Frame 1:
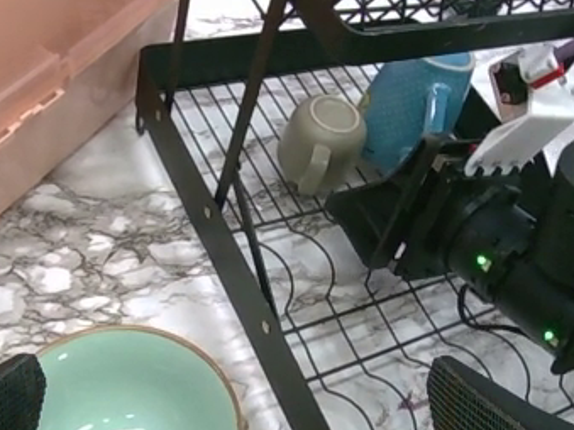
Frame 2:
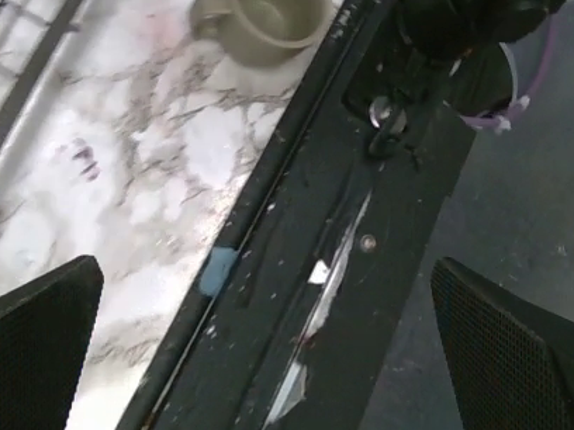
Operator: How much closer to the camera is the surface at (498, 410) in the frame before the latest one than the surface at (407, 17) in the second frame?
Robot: 30.8cm
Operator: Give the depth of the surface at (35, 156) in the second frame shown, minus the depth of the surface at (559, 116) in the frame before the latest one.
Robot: -5.7cm
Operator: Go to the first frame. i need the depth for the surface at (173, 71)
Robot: 48.8cm
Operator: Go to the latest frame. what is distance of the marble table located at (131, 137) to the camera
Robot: 33.1cm
